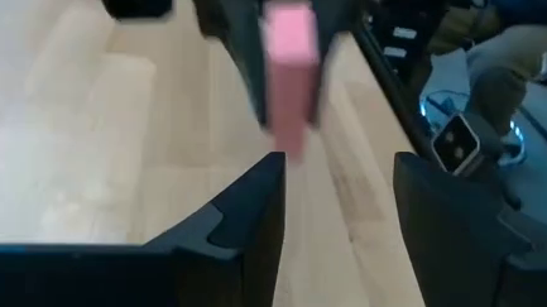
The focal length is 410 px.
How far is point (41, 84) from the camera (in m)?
0.31
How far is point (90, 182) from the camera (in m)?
0.25
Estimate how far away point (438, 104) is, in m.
1.83
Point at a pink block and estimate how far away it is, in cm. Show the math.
Location: (292, 49)
Edge pixels: (267, 80), (315, 78)
Apparent size = sqrt((315 - 267)^2 + (80 - 78)^2) = 48 px
Actual size ≈ 1.8 cm
Distance = focal length * actual size / apparent size = 410 * 1.8 / 48 = 15.4 cm
